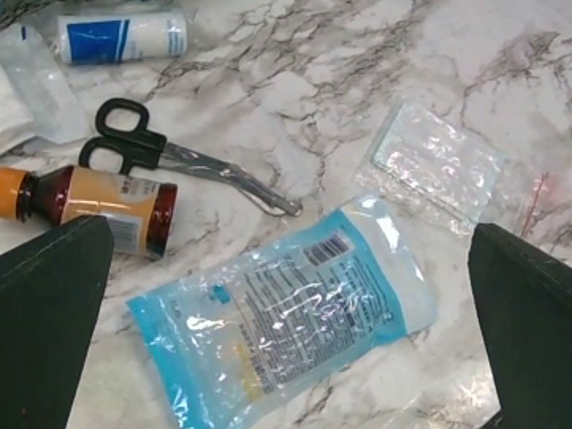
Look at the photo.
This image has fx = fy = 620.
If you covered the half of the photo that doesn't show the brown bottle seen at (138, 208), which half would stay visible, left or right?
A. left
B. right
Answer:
A
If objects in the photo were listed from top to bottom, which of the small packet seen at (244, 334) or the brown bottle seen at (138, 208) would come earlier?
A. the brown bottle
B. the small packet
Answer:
A
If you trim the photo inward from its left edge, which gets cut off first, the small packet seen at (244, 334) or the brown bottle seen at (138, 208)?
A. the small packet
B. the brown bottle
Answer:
B
